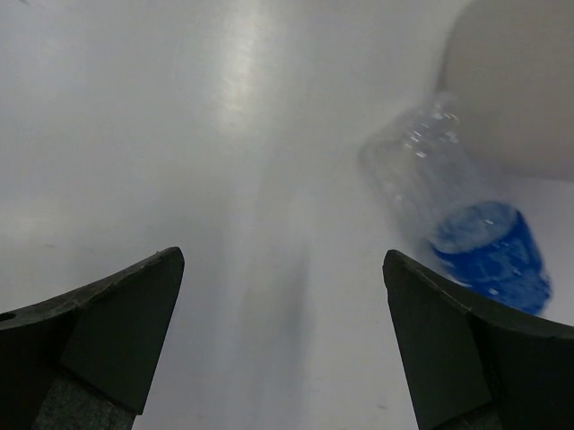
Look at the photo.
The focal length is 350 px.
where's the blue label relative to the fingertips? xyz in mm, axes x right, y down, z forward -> 144, 19, 83
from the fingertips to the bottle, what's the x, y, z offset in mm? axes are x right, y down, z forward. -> 129, -6, 107
